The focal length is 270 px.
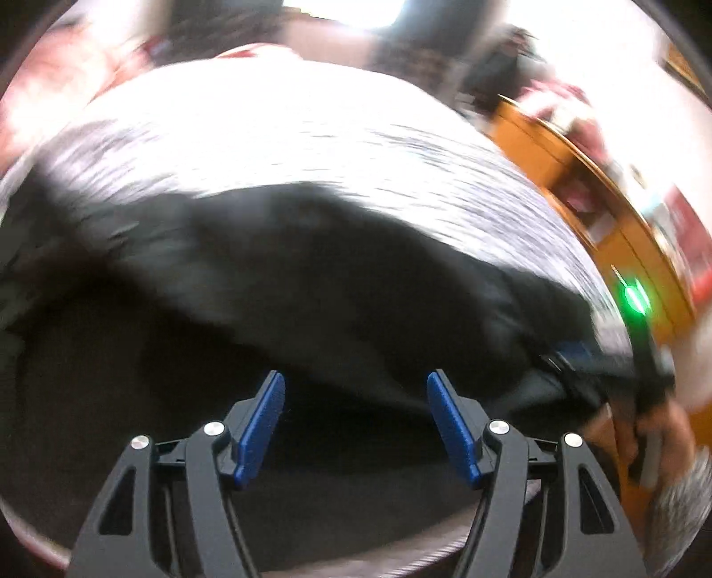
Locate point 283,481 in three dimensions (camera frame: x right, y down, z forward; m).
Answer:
(-0.044, 0.109, 0.138)

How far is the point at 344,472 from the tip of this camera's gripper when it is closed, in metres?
0.08

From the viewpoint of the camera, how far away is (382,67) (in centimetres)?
208.5

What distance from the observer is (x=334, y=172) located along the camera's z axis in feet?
1.03

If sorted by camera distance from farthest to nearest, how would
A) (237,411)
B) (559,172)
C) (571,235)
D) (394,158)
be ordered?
(559,172), (571,235), (394,158), (237,411)

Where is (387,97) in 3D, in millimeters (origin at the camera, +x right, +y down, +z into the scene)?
(102, -644, 687)

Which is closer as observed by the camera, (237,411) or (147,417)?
(237,411)

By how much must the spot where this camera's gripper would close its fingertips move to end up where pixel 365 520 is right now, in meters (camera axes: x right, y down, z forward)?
(0.007, 0.107, 0.006)

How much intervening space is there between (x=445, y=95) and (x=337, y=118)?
303.0 cm

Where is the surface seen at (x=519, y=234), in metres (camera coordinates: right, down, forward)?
(0.258, -0.106, 0.369)

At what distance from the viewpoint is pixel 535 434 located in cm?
18.8

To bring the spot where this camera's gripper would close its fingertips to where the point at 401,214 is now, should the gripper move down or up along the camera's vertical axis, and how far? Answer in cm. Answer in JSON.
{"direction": "up", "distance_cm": 13.4}

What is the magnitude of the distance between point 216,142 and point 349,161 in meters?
0.20

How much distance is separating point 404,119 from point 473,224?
1.355 feet

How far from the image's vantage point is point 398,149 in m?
0.42

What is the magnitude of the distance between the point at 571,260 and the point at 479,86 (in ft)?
7.12

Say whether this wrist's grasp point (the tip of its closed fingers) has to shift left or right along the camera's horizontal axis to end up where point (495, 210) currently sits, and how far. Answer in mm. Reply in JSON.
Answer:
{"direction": "right", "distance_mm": 228}

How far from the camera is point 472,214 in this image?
1.141 ft

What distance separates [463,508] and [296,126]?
0.53m

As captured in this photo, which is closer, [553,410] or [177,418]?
[177,418]

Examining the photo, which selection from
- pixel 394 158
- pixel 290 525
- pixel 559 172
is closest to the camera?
pixel 290 525

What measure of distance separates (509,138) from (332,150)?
2046 mm

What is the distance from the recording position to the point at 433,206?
329 millimetres

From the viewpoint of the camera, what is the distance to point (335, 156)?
34.3 centimetres

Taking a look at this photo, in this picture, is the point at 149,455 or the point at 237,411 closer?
the point at 149,455

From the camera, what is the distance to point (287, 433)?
0.499 feet

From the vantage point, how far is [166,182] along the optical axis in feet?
0.77
